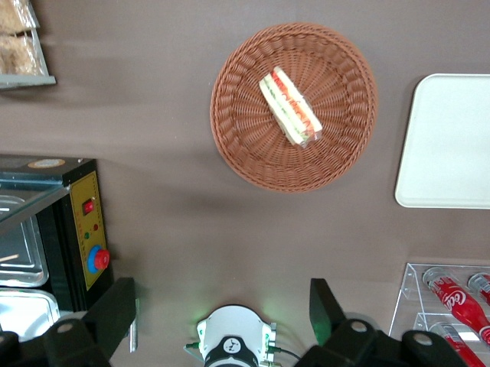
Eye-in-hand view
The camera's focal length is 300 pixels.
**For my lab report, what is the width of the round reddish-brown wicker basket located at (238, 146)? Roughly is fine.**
approximately 290 millimeters

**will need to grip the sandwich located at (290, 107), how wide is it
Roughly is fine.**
approximately 53 millimeters

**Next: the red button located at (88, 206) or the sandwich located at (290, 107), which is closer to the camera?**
the sandwich

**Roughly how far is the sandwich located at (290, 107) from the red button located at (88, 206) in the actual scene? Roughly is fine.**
approximately 439 millimeters

